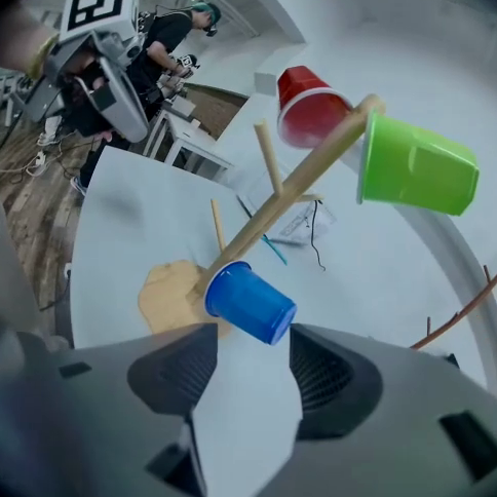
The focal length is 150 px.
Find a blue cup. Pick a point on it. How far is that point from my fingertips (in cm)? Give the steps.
Where the fingertips would meet: pixel (242, 318), depth ≈ 10.7 cm
Blue cup: pixel (238, 298), depth ≈ 13.8 cm
Ahead = object depth - fingertip depth = 13.8 - 10.7 = 3.1 cm
Right of the fingertips ≈ -0.6 cm
Down from the fingertips ≈ -0.5 cm
Total distance = √(ahead² + right² + down²) = √(3.1² + (-0.6)² + (-0.5)²) = 3.2 cm
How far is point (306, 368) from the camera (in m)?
0.079
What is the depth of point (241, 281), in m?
0.147
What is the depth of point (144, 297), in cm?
18.4
